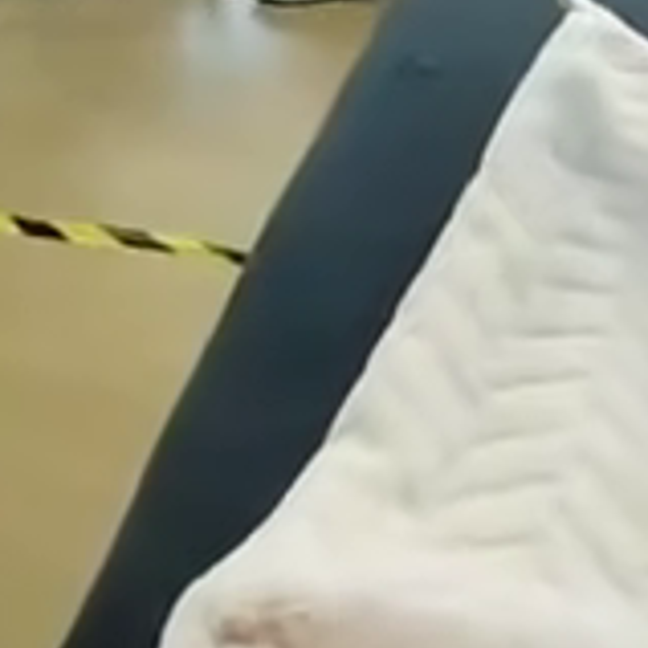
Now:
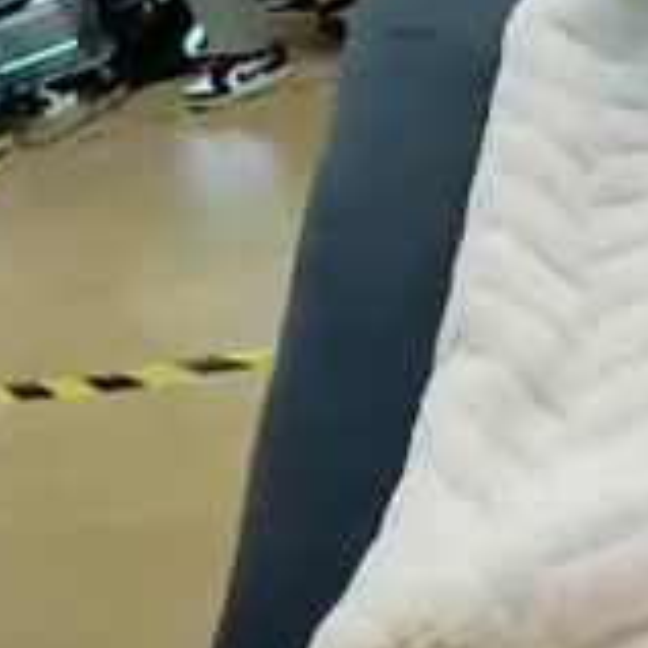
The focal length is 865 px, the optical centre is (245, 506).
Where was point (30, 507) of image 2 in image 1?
out of view
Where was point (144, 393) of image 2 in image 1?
[64, 246]
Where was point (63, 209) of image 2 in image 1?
[42, 44]
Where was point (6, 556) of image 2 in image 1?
out of view
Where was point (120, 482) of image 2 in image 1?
[18, 328]
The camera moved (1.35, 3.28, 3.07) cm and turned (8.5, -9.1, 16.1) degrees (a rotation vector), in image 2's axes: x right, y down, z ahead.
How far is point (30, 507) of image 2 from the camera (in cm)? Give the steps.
In image 1: out of view, so can't triangulate
Depth ≈ 139.9 cm
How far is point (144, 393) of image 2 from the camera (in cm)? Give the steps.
In image 1: (64, 246)
Lens distortion: too large to triangulate
Depth ≈ 145.2 cm
